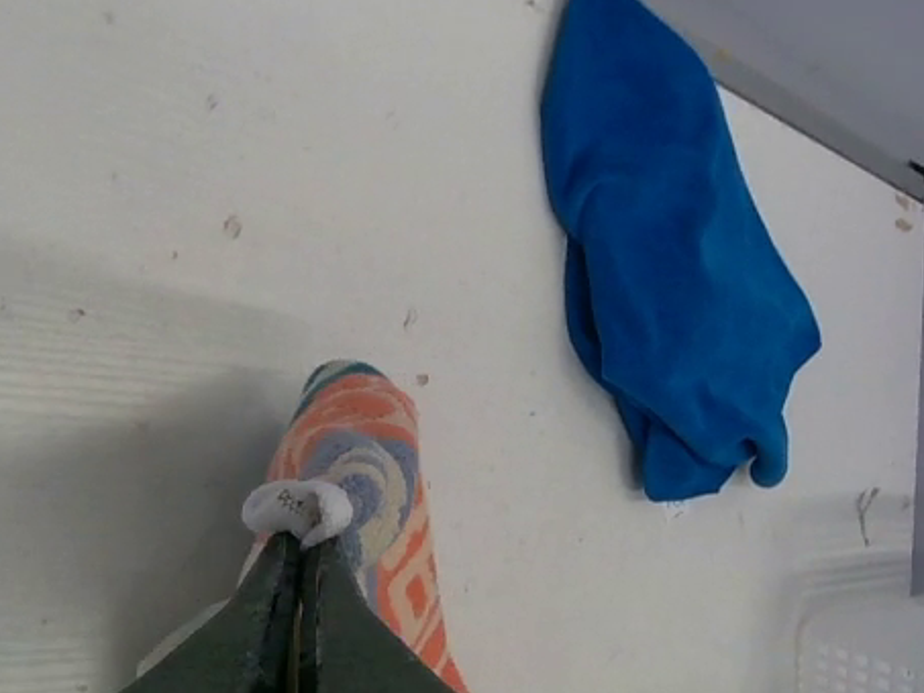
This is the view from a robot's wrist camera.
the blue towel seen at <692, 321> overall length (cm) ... 28.7
